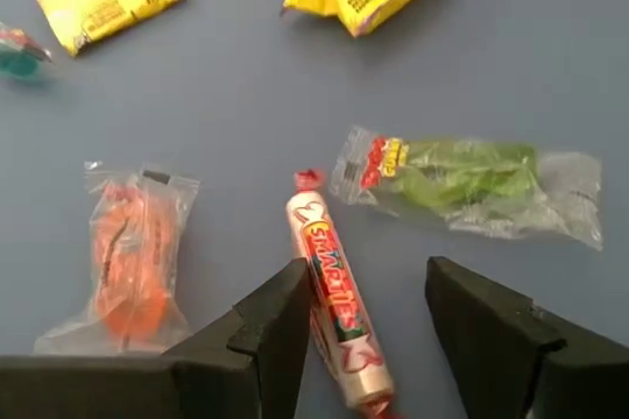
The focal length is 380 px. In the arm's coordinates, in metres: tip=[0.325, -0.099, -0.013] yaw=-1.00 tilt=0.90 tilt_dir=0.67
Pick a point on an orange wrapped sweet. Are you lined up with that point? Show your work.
Orange wrapped sweet: pixel (128, 253)
Going straight down, the gripper lands at: (366, 281)
Error right in the picture: about -0.070 m
Error up in the picture: about 0.007 m
Picture right, in the arm's axes = (cos(yaw), sin(yaw)) = (cos(-1.00), sin(-1.00)) = (0.540, -0.841)
Picture up, in the arm's axes = (-sin(yaw), cos(yaw)) = (0.841, 0.540)
Move = error right * picture right + error up * picture up = -0.070 * (0.540, -0.841) + 0.007 * (0.841, 0.540) = (-0.032, 0.063) m
Goal = tip + move = (0.325, -0.099) + (-0.032, 0.063) = (0.293, -0.036) m
Length of the move = sqrt((-0.032)^2 + 0.063^2) = 0.071 m
Lined up (within 0.02 m)? 0.071 >= 0.02, so no
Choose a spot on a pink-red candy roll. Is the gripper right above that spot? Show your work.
Pink-red candy roll: pixel (334, 296)
Going straight down, the gripper lands at: (366, 281)
Error right in the picture: about -0.008 m
Error up in the picture: about -0.007 m
Picture right, in the arm's axes = (cos(yaw), sin(yaw)) = (cos(-1.00), sin(-1.00)) = (0.540, -0.841)
Picture up, in the arm's axes = (-sin(yaw), cos(yaw)) = (0.841, 0.540)
Move = error right * picture right + error up * picture up = -0.008 * (0.540, -0.841) + (-0.007) * (0.841, 0.540) = (-0.010, 0.003) m
Goal = tip + move = (0.325, -0.099) + (-0.010, 0.003) = (0.315, -0.096) m
Length of the move = sqrt((-0.010)^2 + 0.003^2) = 0.010 m
Lined up (within 0.02 m)? 0.010 < 0.02, so yes
